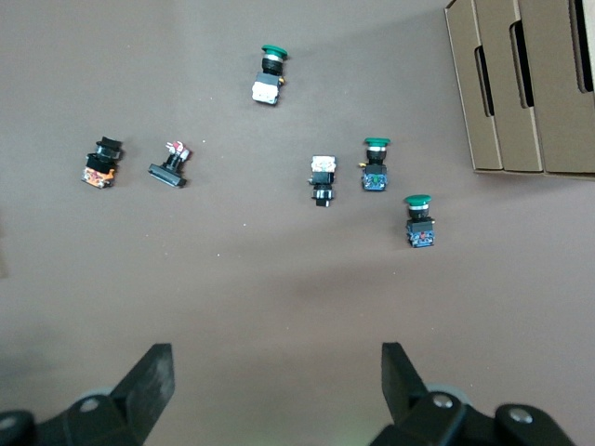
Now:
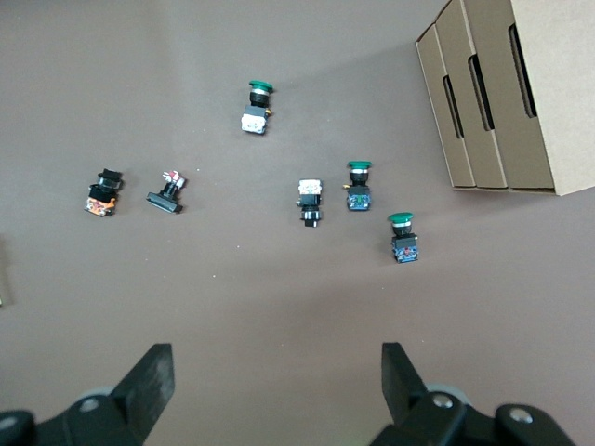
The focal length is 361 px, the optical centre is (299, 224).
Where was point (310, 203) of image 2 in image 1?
[322, 182]
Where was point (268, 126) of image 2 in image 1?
[280, 97]
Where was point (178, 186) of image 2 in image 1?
[183, 158]
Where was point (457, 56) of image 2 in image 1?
[496, 23]
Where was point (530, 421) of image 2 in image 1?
on the gripper
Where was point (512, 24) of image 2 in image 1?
out of view
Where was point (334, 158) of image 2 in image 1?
[350, 134]
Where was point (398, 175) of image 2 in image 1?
[417, 154]
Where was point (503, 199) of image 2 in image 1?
[531, 184]
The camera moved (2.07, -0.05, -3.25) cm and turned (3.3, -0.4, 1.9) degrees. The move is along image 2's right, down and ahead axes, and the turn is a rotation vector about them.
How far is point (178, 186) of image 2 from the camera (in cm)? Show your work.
Match in image 1: (183, 158)
Lens distortion: small
Corrected for the turn = (183, 158) rotated by (-3.3, 0.4, -1.9) degrees = (185, 183)
Shift in x = 185 − 178 = 7 px, too small to triangulate
Depth ≈ 58.9 cm
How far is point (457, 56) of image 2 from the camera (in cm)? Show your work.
Match in image 1: (496, 23)
Lens distortion: small
Corrected for the turn = (496, 23) rotated by (-3.3, 0.4, -1.9) degrees = (487, 43)
Shift in x = 487 − 457 = 30 px
Pixels from centre = 487 − 299 = 188 px
Depth = (focal length × move right − pixels from centre × move ahead) / shift = (361 × 2.07 − 188 × (-3.25)) / 30 = (747.27 − (-611)) / 30 = 1358.27 / 30 = 45.3 cm
